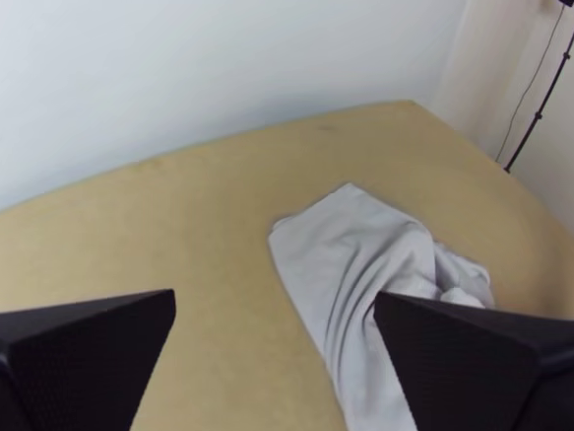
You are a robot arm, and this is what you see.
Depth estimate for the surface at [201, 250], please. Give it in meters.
Roughly 0.358 meters from the viewpoint.
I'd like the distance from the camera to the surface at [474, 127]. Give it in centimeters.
The depth is 141.2 centimeters.
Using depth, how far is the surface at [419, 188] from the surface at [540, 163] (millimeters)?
It comes to 1177 millimeters.
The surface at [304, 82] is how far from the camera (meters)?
I'd say 0.573 meters.
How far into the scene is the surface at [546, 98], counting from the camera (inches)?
The depth is 41.6 inches.
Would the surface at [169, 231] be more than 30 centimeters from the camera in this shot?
Yes.
